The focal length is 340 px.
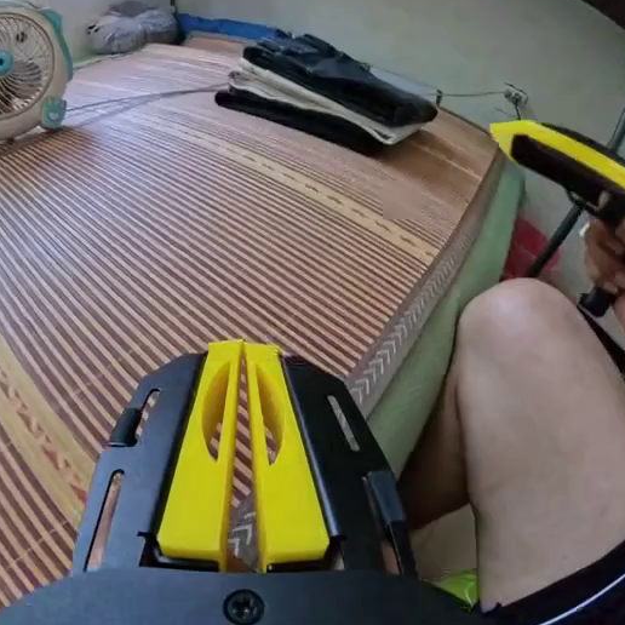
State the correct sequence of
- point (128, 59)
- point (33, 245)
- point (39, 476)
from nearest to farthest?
point (39, 476) → point (33, 245) → point (128, 59)

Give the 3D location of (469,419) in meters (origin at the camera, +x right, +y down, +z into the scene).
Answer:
(0.199, 0.125, 0.396)

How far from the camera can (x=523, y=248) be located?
132.3 centimetres

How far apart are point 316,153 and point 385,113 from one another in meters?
0.191

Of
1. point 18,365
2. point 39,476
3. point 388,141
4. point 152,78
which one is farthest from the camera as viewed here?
point 152,78

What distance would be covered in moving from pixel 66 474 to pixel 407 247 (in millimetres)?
518

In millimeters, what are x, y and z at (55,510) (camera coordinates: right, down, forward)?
(-189, 150, 179)

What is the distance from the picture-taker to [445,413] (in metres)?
0.450

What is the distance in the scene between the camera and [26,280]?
30.4cm

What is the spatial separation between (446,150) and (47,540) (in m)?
1.146

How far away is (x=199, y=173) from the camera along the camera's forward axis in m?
0.524

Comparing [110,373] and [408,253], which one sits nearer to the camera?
[110,373]

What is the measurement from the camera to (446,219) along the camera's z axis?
62.3cm

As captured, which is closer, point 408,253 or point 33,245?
point 33,245

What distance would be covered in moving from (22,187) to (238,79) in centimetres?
56.9

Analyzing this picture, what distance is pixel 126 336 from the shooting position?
0.300m

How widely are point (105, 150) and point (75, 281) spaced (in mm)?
364

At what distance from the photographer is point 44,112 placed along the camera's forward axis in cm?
53.9

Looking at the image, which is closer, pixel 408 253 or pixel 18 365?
pixel 18 365

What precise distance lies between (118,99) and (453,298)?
0.945 meters

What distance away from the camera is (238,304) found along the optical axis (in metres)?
0.363

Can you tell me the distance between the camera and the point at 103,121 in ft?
2.050

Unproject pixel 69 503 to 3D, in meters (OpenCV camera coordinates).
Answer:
(-0.179, 0.145, 0.188)
